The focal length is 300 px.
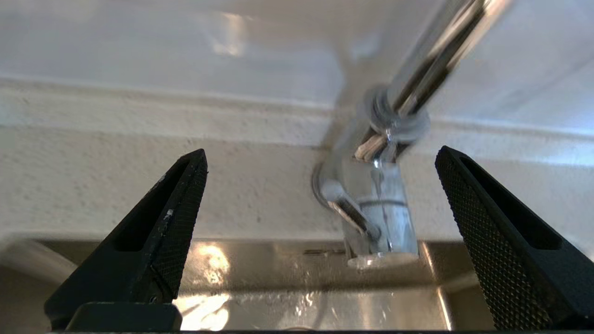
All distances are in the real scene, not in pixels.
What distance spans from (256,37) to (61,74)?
5.78 inches

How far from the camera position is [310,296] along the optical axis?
404 mm

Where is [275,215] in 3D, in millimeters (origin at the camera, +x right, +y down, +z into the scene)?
(-18, 39, 254)

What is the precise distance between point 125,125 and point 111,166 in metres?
0.04

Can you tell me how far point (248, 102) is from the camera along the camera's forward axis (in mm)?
251

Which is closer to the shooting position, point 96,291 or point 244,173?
point 96,291

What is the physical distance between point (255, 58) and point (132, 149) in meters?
0.13

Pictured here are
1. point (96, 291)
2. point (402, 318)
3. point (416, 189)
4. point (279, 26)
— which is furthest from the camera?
point (402, 318)

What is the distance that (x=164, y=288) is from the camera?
3.14 inches

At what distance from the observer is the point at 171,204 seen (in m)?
0.09

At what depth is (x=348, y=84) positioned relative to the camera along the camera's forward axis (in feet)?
0.81

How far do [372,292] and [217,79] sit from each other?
1.148 ft

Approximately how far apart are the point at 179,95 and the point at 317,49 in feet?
0.37

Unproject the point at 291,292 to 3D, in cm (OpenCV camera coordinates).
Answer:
(-0.8, 16.1, 39.4)

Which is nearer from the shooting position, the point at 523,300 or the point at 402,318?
the point at 523,300

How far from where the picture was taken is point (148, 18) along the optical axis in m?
0.19

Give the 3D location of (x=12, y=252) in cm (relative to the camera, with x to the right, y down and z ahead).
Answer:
(-20.1, 5.8, 21.0)

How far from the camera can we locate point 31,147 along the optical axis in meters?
0.24

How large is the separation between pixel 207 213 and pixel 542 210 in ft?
1.07

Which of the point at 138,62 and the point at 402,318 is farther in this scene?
the point at 402,318

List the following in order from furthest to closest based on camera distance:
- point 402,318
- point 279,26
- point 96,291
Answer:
1. point 402,318
2. point 279,26
3. point 96,291

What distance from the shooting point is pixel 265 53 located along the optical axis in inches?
8.66

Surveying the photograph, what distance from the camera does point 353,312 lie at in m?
0.41
